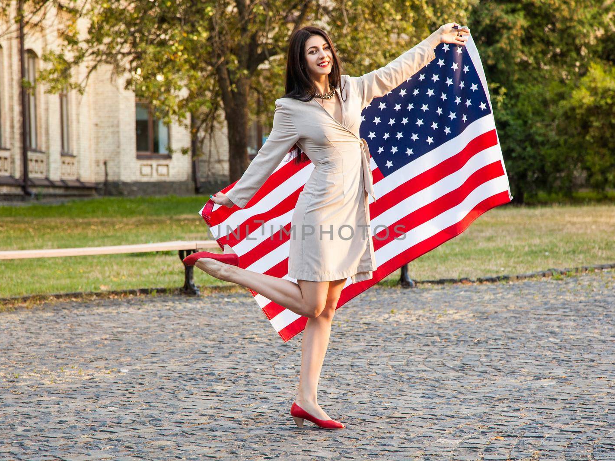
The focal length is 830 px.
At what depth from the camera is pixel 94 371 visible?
5.87 meters

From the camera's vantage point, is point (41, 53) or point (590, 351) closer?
point (590, 351)

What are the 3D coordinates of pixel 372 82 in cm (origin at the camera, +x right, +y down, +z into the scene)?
(36, -81, 453)

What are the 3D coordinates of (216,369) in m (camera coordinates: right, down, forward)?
(-0.65, 0.99, 5.89)

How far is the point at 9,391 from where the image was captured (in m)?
5.30

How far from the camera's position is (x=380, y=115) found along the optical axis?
5.50 metres

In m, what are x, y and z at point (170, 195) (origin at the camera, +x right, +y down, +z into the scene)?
(-6.40, -1.65, 38.54)

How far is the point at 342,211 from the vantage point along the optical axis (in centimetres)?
423

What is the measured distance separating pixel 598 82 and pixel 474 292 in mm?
19541

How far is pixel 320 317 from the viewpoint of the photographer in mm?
4442

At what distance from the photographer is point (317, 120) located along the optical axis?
4203mm

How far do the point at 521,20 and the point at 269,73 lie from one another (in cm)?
978

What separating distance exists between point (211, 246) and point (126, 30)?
32.4ft

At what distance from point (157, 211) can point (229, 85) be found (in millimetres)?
7691

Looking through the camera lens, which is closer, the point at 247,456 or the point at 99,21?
the point at 247,456

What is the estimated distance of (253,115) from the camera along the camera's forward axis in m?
24.9

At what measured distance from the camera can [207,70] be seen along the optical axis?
21.7m

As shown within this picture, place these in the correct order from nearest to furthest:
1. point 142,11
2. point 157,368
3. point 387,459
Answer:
point 387,459, point 157,368, point 142,11

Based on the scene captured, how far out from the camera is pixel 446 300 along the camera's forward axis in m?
9.11

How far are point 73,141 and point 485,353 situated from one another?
32.7m

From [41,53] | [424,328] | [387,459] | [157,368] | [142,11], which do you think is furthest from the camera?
[41,53]

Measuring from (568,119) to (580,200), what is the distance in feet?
13.8

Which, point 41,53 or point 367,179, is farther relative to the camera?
point 41,53
